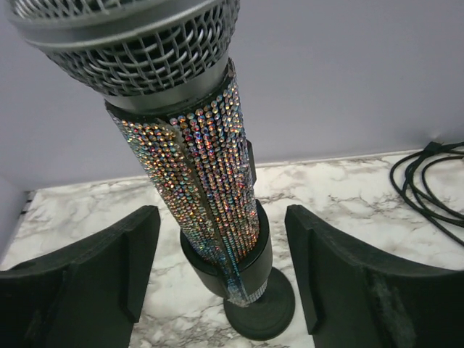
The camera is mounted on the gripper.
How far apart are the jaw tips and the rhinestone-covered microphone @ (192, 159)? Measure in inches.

2.7

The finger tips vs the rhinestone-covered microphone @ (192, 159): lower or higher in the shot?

lower

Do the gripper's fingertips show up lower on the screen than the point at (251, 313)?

no

